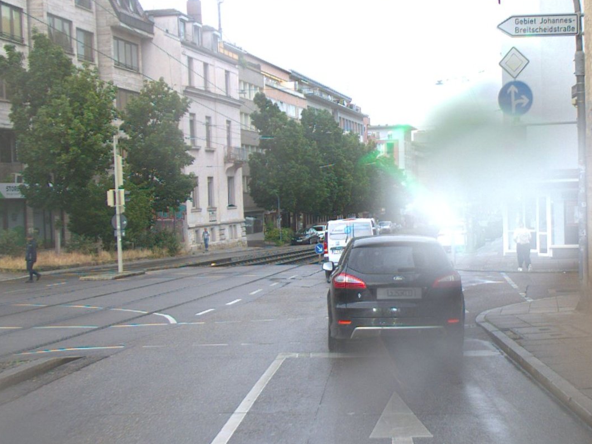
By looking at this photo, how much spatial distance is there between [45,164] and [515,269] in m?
24.8

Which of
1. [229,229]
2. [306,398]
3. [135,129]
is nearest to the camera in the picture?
[306,398]

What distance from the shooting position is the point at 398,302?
1079 centimetres

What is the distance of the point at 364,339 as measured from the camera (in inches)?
426

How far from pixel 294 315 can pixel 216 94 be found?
2118 inches

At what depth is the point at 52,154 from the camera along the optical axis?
43716 mm

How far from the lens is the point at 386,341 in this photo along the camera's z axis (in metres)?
10.9

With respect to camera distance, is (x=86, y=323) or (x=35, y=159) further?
(x=35, y=159)

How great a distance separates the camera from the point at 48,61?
1779 inches

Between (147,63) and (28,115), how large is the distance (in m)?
19.7

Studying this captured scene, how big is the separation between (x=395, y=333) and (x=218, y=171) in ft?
196

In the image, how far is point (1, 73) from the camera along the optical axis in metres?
46.3

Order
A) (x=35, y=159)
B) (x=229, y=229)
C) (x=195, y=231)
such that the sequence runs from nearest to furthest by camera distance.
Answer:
(x=35, y=159)
(x=195, y=231)
(x=229, y=229)

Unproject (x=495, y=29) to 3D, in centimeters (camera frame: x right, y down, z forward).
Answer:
(338, -310, 1503)

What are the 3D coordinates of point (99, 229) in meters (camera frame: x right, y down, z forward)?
(-10.54, 0.43, 50.03)

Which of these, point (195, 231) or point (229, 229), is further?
point (229, 229)

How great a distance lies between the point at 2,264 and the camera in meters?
42.7

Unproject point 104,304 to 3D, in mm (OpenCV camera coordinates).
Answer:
(-4680, 1938, 22675)

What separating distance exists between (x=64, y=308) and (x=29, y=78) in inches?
1056

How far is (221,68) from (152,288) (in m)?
45.5

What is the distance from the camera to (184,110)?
57.2 metres

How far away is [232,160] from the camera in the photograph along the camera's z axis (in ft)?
233

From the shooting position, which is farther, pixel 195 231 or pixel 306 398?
pixel 195 231
